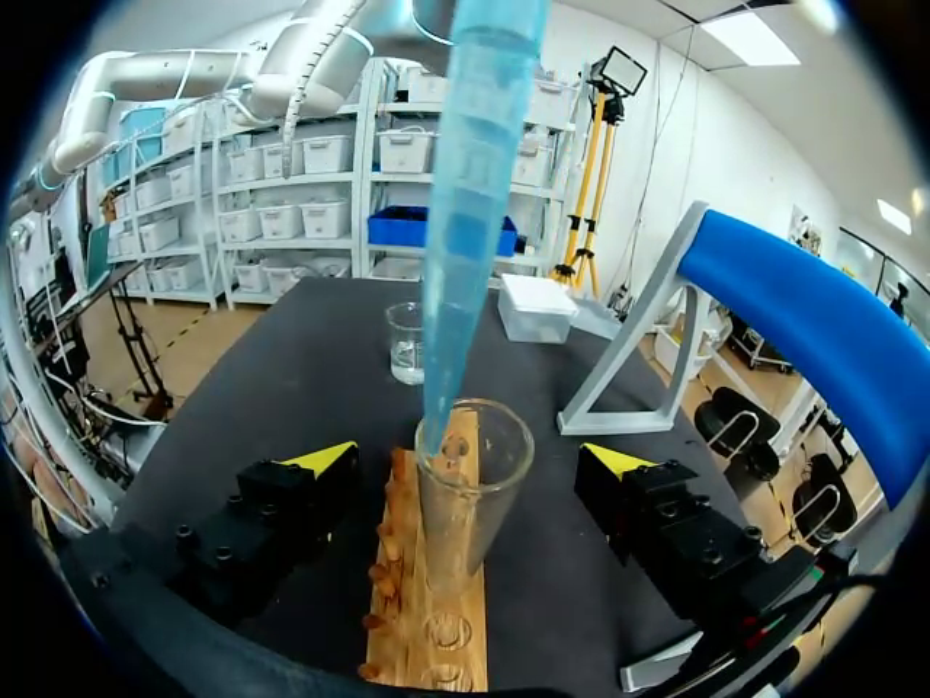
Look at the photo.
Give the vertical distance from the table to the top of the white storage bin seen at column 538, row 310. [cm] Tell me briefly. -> It reaches 6.7 cm.
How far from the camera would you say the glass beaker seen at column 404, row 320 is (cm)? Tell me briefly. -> 36.2 cm from the camera.
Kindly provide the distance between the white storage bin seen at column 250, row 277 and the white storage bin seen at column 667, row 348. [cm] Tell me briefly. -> About 304.3 cm apart.
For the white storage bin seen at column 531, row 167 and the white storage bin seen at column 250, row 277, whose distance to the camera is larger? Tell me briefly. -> The more distant is the white storage bin seen at column 250, row 277.
